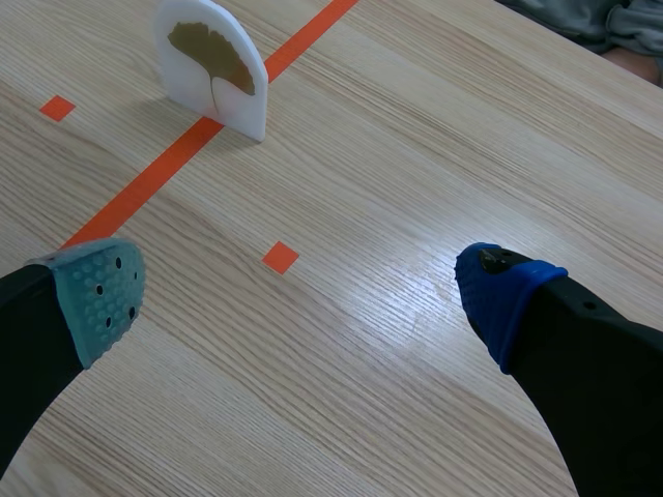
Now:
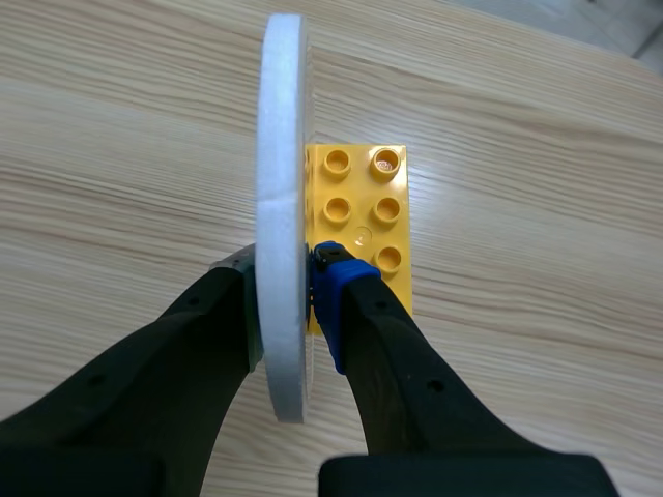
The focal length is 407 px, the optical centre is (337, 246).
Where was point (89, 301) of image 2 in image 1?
[424, 183]
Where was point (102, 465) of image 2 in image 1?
on the gripper
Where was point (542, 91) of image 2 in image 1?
out of view
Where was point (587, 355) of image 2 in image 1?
out of view
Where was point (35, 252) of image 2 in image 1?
[399, 149]
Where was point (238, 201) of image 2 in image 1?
[513, 161]
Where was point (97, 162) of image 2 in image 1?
[437, 114]
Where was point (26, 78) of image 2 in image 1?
[404, 62]
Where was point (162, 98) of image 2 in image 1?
[476, 93]
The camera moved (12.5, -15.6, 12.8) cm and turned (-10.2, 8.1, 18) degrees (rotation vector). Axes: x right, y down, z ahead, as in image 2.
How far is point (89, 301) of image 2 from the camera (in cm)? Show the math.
Same point in image 1: (424, 183)
Lens distortion: small
With the camera's turn undone = (424, 183) rotated by (10.2, -8.1, -18) degrees = (333, 93)
Parallax in x = 333 − 89 = 244 px
Pixels from centre = 333 − 337 = -4 px
Depth = (focal length × move right − pixels from centre × move ahead) ÷ parallax = (407 × 12.5 − (-4) × 12.8) ÷ 244 = (5087.5 − (-51.2)) ÷ 244 = 5138.7 ÷ 244 = 21.1 cm
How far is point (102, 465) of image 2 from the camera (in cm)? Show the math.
Same point in image 1: it moves with the camera, so can't triangulate
Depth by eye ≈ 4.3 cm
